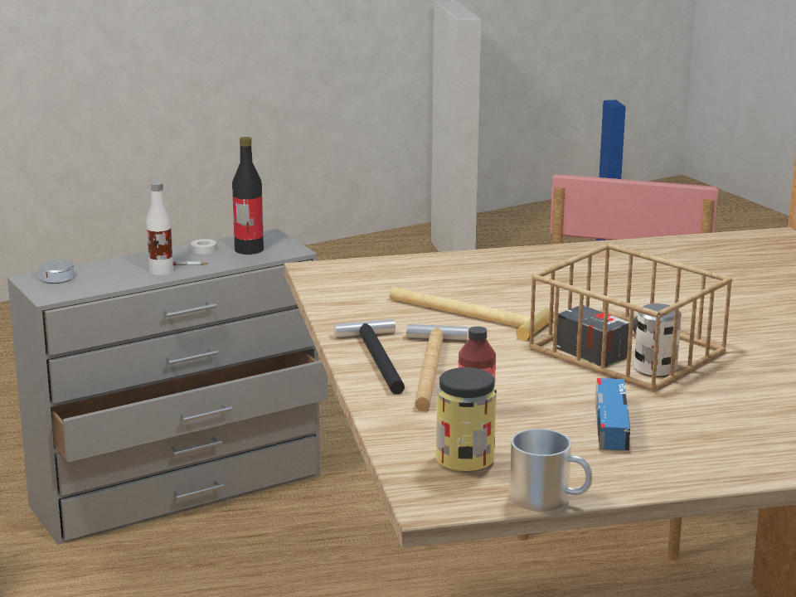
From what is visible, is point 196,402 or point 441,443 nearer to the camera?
point 441,443

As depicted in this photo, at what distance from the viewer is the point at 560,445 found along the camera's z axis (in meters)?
2.265

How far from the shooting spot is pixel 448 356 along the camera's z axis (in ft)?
8.986

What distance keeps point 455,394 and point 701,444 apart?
1.386 feet

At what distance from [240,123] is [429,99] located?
818 mm

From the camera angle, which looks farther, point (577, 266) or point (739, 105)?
point (739, 105)

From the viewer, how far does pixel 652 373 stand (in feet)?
8.522

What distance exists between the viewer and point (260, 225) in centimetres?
401.3

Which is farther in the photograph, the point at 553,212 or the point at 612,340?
the point at 553,212

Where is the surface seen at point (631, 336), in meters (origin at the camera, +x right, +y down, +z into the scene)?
(0.393, 0.063, 2.606)

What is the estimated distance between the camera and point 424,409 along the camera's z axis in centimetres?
253.0

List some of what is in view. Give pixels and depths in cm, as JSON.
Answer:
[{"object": "box", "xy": [612, 414], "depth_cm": 243.3}, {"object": "hammer", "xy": [432, 355], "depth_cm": 268.2}]

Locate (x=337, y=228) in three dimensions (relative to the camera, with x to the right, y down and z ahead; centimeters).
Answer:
(-23.9, -27.5, 607.1)

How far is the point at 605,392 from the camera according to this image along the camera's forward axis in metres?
2.511

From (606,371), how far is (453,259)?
0.629m

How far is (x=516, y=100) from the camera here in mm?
6320

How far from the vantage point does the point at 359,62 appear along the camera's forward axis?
231.61 inches

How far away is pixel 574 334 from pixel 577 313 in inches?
1.76
